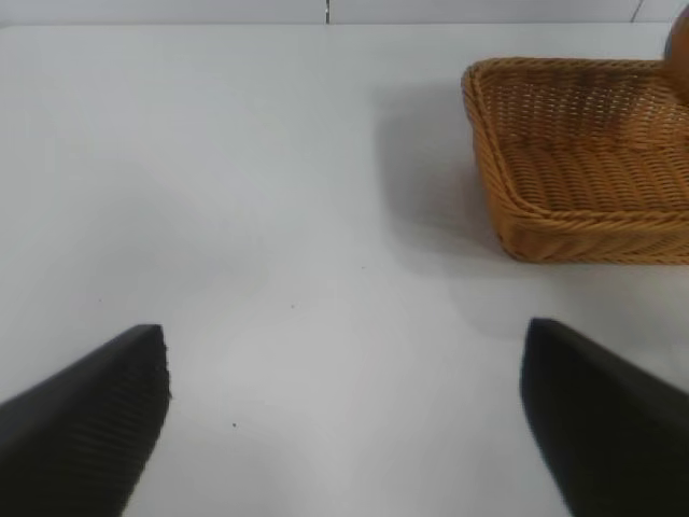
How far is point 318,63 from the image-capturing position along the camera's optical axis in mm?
619

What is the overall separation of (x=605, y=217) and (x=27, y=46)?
0.610 m

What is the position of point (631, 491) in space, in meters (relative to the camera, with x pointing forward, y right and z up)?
(0.083, 0.041, -0.037)

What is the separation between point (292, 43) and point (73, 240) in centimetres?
33.8

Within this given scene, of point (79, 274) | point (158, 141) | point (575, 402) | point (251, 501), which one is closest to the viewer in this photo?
point (575, 402)

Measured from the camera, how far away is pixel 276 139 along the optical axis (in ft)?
1.753

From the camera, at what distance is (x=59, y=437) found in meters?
0.081

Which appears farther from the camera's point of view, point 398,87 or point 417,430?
point 398,87

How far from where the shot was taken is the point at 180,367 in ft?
1.225

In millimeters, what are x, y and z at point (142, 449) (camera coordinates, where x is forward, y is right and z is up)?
(111, -41, -41)

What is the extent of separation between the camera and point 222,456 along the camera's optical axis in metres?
0.337

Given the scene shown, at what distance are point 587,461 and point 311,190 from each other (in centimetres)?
40.9

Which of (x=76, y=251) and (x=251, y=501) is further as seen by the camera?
(x=76, y=251)

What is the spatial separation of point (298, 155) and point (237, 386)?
0.772ft

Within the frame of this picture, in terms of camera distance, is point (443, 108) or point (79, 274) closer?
point (79, 274)

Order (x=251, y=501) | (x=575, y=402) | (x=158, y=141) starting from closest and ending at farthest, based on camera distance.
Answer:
(x=575, y=402) < (x=251, y=501) < (x=158, y=141)

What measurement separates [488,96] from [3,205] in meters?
0.423

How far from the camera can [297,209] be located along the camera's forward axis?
1.555 feet

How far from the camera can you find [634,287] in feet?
1.414

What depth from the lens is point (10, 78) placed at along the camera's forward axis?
1.895ft

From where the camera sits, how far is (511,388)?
373mm

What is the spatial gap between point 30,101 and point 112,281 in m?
0.258

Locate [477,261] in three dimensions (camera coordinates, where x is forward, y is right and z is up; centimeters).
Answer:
(44.3, 10.0, -1.4)
